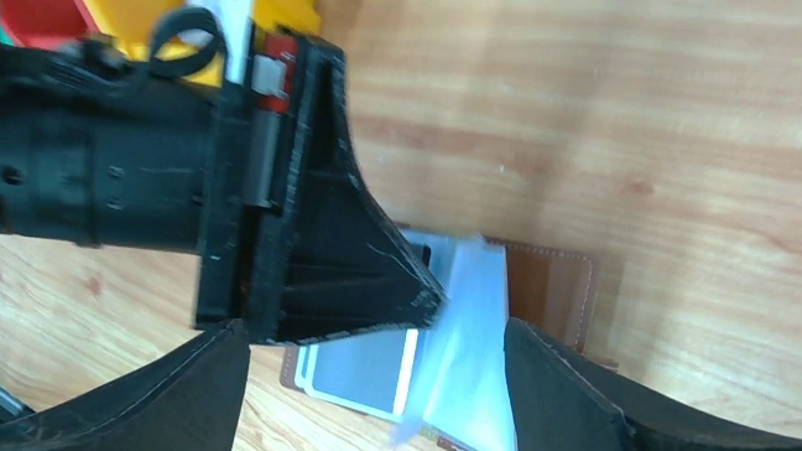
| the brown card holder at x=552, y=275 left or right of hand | right |
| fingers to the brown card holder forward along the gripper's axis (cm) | 7.4 |
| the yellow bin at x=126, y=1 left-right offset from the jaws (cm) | 14.6 left |
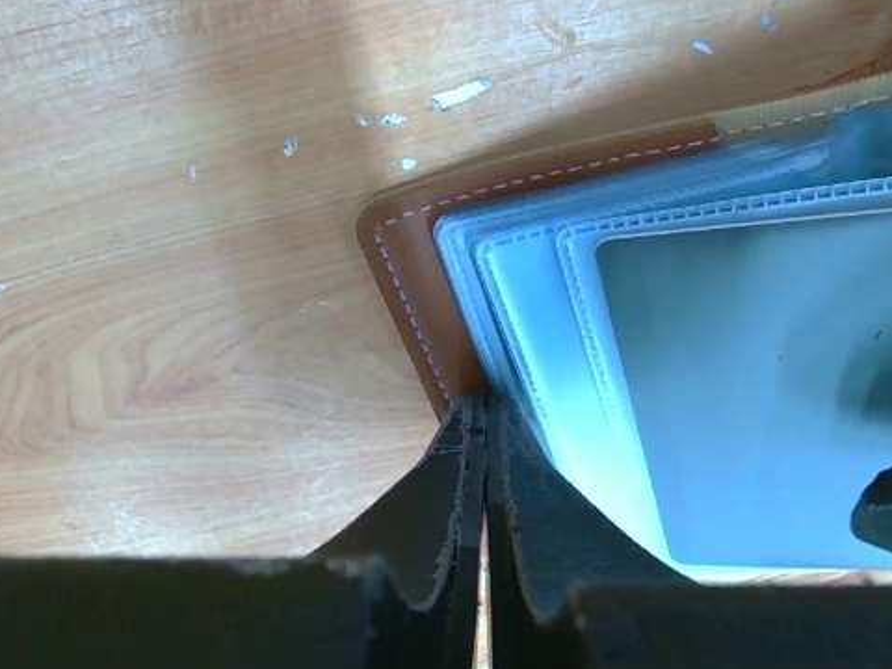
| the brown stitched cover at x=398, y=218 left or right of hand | left |
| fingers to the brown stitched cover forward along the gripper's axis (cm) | 1.2 |
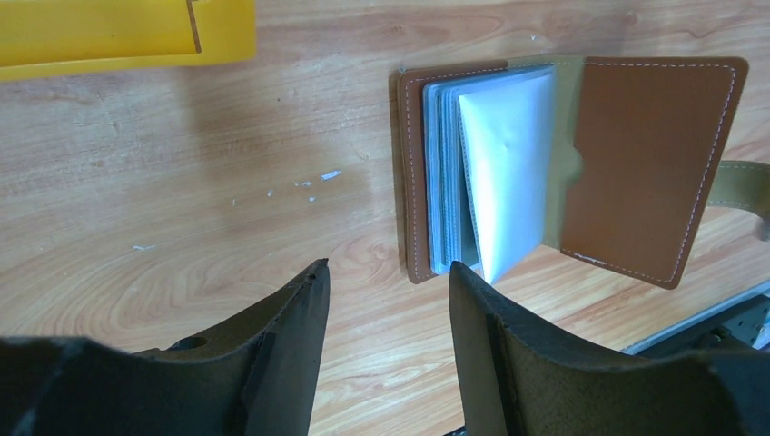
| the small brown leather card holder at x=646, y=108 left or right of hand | right |
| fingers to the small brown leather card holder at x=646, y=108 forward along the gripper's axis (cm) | 6.9 |
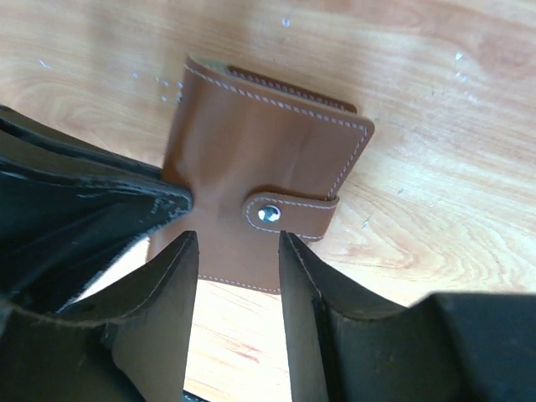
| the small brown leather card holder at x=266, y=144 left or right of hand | right |
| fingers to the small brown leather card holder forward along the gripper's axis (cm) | 2.6 |
